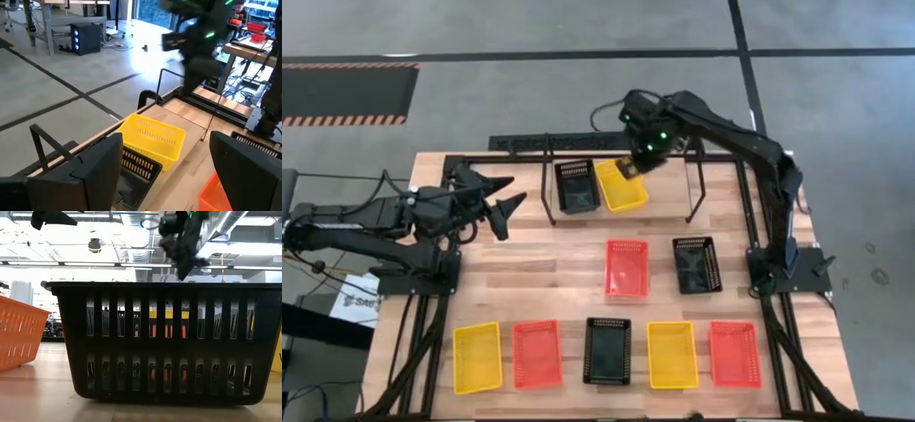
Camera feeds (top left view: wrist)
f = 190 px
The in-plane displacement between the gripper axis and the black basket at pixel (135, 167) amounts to 0.039 metres left and 0.209 metres down.
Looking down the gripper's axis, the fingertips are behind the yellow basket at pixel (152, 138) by 0.351 metres.
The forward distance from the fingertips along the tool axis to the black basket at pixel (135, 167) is 0.248 metres.
